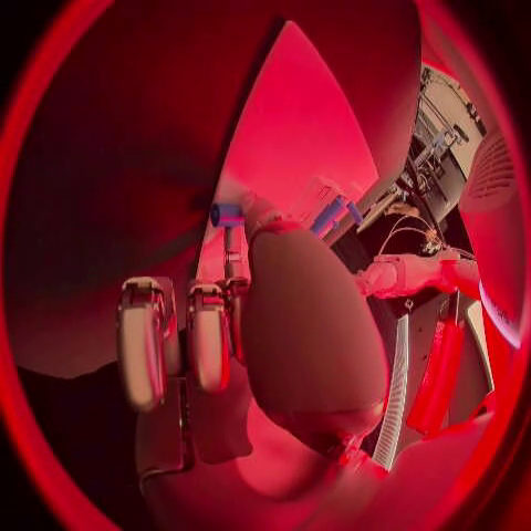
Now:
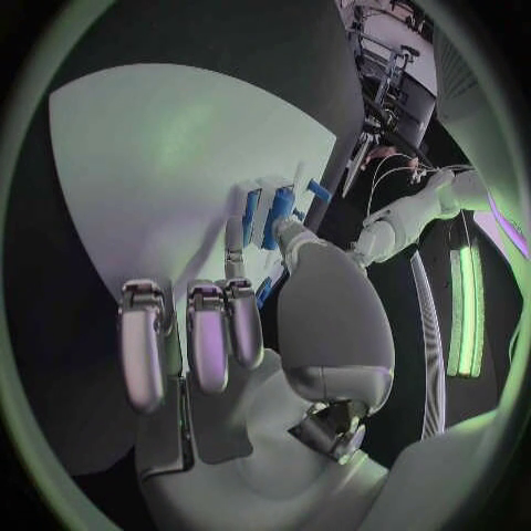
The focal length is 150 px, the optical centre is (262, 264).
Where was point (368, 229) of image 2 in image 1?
[377, 264]
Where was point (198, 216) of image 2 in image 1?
[293, 180]
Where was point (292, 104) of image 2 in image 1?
[366, 143]
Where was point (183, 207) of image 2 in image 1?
[292, 168]
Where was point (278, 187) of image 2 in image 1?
[339, 192]
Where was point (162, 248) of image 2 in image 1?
[266, 185]
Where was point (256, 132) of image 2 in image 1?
[343, 149]
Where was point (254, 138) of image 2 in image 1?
[340, 153]
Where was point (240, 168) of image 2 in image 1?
[325, 166]
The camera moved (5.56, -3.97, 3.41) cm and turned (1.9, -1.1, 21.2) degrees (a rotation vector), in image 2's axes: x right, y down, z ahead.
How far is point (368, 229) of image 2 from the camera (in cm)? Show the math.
Same point in image 1: (377, 264)
Lens distortion: too large to triangulate
Depth ≈ 34.0 cm
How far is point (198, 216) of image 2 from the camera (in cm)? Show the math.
Same point in image 1: (293, 180)
Lens distortion: too large to triangulate
Depth ≈ 10.4 cm
